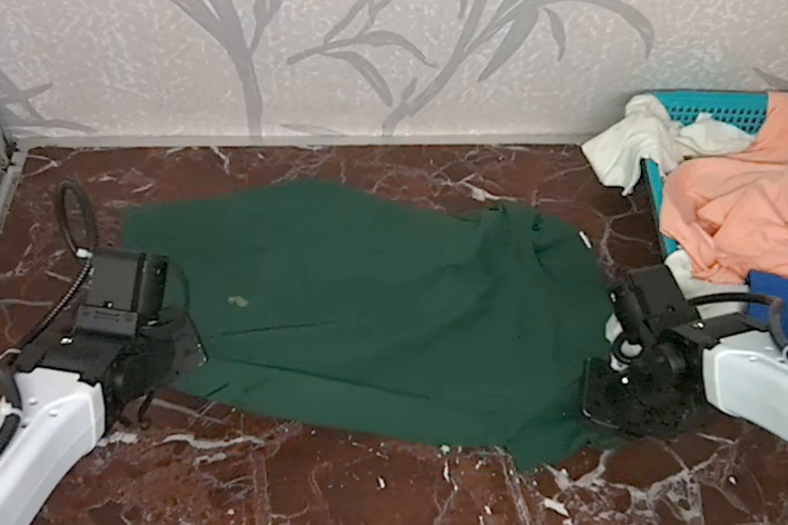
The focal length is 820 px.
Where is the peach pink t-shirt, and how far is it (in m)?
(777, 205), 1.035 m
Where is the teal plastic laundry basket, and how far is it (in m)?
(746, 112), 1.173 m
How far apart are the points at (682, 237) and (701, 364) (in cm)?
34.5
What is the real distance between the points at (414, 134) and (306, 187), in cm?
20.3
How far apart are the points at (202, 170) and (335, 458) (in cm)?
49.6
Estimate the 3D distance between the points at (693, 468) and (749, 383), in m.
0.346
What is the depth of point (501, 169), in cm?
121.6
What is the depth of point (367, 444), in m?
0.935
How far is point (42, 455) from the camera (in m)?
0.532
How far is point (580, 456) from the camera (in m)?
0.921
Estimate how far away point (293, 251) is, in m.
1.099
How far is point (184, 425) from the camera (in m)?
0.950
